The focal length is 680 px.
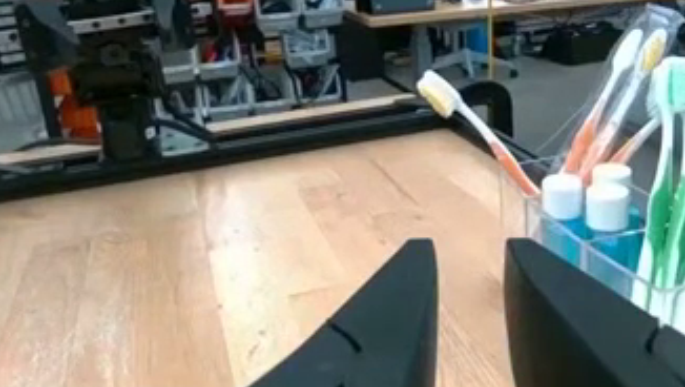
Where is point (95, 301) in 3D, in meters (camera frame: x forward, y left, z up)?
(0.513, 0.178, -0.078)

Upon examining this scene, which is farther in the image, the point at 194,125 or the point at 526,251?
the point at 194,125

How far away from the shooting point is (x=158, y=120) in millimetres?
764

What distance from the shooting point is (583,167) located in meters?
0.417

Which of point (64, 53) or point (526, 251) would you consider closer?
point (526, 251)

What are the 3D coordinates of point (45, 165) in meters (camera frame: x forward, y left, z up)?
(0.774, 0.327, 0.033)

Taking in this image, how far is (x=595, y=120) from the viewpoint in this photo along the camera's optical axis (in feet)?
1.409

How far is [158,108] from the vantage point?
2.592 feet

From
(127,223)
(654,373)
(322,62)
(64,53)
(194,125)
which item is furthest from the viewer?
(322,62)

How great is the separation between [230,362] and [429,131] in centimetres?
45.6

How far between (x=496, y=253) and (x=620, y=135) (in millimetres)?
133

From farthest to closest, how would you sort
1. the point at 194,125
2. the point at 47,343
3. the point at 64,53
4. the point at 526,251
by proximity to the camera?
1. the point at 194,125
2. the point at 64,53
3. the point at 47,343
4. the point at 526,251

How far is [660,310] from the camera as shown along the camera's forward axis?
313 mm

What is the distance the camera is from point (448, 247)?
532 millimetres

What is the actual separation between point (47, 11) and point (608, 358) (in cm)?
55.1

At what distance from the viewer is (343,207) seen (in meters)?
0.624

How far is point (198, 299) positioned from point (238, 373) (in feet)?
0.330

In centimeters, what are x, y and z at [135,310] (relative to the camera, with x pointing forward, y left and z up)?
(49.4, 14.4, -8.1)

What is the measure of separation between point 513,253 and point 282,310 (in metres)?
0.385

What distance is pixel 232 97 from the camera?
2.376m

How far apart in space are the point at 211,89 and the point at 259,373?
2068 mm

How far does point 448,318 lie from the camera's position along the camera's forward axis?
0.441 m

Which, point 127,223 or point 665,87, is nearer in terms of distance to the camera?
point 665,87
